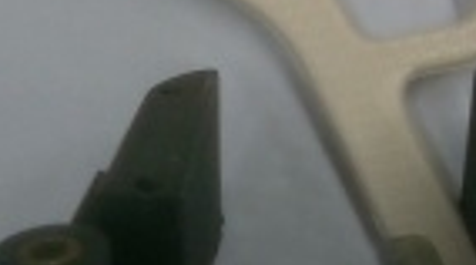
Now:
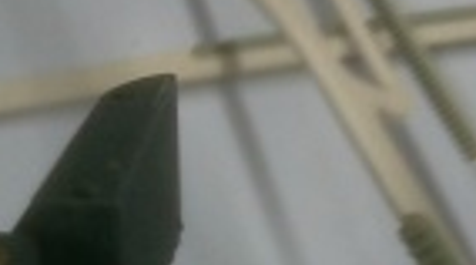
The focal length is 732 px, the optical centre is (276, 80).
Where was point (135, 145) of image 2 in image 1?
on the gripper
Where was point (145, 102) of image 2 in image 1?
on the gripper
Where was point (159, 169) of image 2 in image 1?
on the gripper
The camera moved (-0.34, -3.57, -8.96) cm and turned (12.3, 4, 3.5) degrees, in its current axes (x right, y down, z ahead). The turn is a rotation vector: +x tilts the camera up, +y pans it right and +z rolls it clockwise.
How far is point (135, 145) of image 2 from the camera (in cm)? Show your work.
Same point in image 1: it moves with the camera, so can't triangulate
Estimated depth ≈ 8.2 cm
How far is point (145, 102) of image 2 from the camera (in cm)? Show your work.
Same point in image 1: it moves with the camera, so can't triangulate
Estimated depth ≈ 9.3 cm
